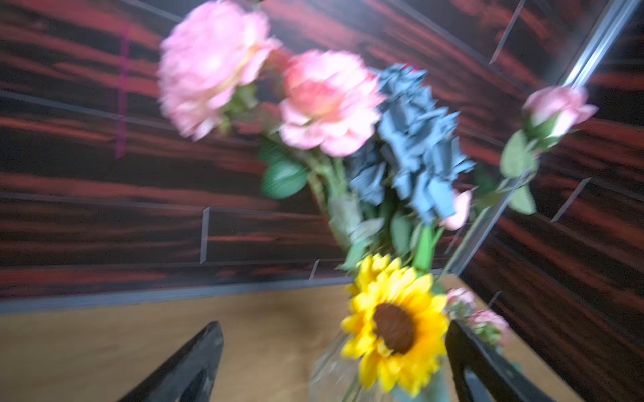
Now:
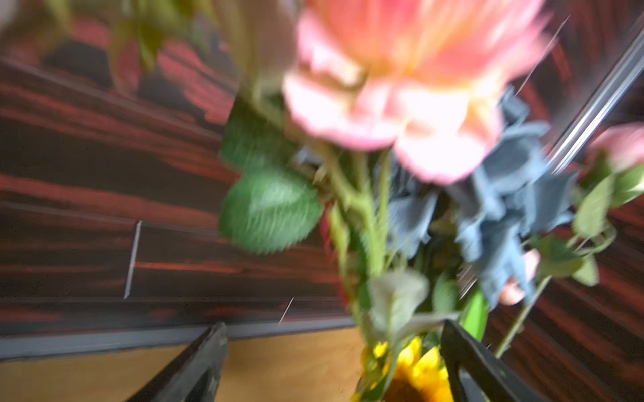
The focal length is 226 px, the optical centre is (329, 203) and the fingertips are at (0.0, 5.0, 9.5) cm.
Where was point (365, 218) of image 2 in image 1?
[327, 178]
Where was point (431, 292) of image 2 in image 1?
[391, 224]
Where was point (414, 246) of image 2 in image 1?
[376, 196]
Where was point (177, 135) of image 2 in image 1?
[223, 146]
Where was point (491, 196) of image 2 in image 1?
[407, 158]
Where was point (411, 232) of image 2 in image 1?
[369, 186]
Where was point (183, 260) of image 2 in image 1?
[236, 233]
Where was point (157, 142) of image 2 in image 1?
[212, 153]
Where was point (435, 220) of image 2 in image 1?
[385, 177]
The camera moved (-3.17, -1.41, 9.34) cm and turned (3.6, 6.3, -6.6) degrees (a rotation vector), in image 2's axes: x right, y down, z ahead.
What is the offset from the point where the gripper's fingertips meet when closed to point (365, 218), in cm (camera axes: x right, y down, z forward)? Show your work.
In image 1: (327, 178)
Lens distortion: small
With the camera's turn undone = (327, 178) rotated by (-3.6, -6.3, 6.6) degrees = (304, 191)
Parallax in x = 304 - 365 = -61 px
Pixels from centre = 304 - 329 = -25 px
Depth = (focal length * move right - pixels from centre * move ahead) / parallax = (226 * (-3.17) - (-25) * 9.34) / (-61) = (-716.42 - (-233.5)) / (-61) = -482.92 / (-61) = 7.9 cm
Right of the camera = (x - centre x) * depth / focal length = (365 - 329) * 7.9 / 226 = 1.3 cm
Down from the camera = (y - centre y) * depth / focal length = (218 - 203) * 7.9 / 226 = 0.5 cm
From the fingertips = (right, down, depth) - fingertips = (1.3, 0.5, 7.9) - (0.0, 5.0, 9.5) = (1.3, -4.5, -1.6) cm
Between the fingers? no
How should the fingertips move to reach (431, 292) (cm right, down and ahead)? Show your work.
In image 1: (391, 224)
Lens distortion: small
With the camera's turn undone = (391, 224) rotated by (-3.6, -6.3, 6.6) degrees = (362, 243)
Parallax in x = 362 - 431 = -69 px
Pixels from centre = 362 - 329 = 33 px
Depth = (focal length * move right - pixels from centre * move ahead) / parallax = (226 * (-3.17) - 33 * 9.34) / (-69) = (-716.42 - 308.22) / (-69) = -1024.64 / (-69) = 14.8 cm
Right of the camera ~ 6.7 cm
Down from the camera ~ 5.5 cm
From the fingertips = (right, down, depth) - fingertips = (6.7, 5.5, 14.8) - (0.0, 5.0, 9.5) = (6.7, 0.5, 5.3) cm
Between the fingers? no
